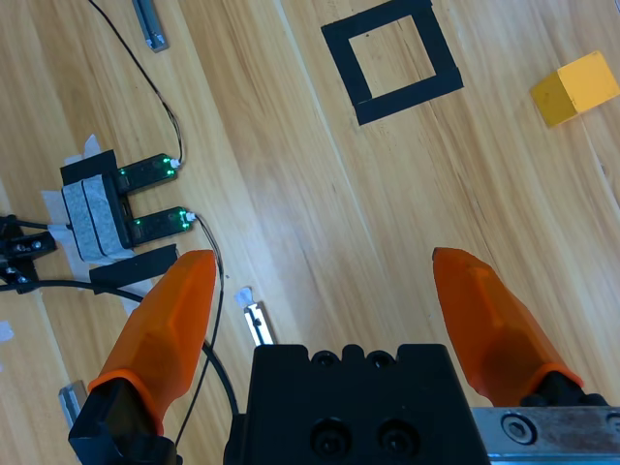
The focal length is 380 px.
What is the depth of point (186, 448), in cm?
35.2
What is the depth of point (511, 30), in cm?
34.6
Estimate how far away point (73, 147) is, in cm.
36.5
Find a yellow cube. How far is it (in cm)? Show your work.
Pixel: (582, 84)
Endpoints: (563, 67), (585, 110)
Span in pixels = √((585 - 563)² + (110 - 67)²) = 48 px
Actual span ≈ 3.9 cm
Distance from the camera = focal length × actual span / span in pixels = 380 × 3.9 / 48 = 30.9 cm
